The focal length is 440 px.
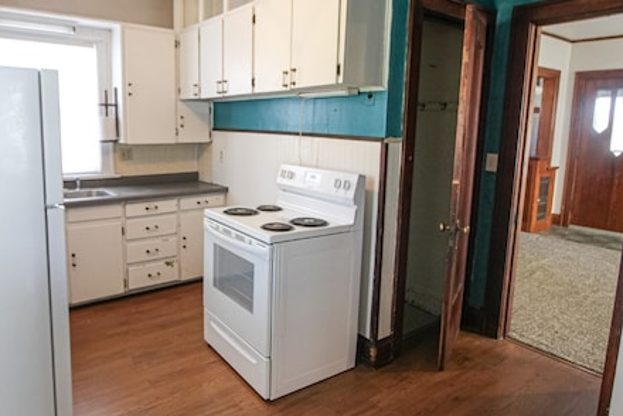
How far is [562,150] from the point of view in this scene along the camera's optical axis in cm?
656

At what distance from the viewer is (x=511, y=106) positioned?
9.76ft

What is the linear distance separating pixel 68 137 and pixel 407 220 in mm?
2875

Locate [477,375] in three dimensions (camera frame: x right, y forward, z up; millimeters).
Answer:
(982, 2796, -1003)

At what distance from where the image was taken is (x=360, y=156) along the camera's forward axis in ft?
8.74

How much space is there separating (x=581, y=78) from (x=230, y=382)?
6223mm

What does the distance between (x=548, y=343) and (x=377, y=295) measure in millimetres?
1375

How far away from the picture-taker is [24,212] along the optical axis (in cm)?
164

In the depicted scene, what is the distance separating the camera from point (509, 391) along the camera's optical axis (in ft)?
8.74

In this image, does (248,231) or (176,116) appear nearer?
(248,231)

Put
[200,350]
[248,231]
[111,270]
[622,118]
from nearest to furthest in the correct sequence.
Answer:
[248,231] < [200,350] < [111,270] < [622,118]

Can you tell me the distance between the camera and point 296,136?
3.13m

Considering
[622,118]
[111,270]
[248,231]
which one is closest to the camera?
[248,231]

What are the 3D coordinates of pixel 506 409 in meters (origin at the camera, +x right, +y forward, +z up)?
(1.02, 2.50, -1.07)

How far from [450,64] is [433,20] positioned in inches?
14.3

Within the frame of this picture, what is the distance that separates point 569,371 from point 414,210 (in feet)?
4.46

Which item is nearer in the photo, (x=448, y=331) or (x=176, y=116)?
(x=448, y=331)

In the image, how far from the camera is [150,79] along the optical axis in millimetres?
3670

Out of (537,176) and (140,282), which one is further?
(537,176)

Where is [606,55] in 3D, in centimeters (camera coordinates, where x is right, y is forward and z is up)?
(383, 609, 201)

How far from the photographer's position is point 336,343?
8.61 feet

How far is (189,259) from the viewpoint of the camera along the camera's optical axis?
385 centimetres

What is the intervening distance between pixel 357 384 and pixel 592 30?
5340mm
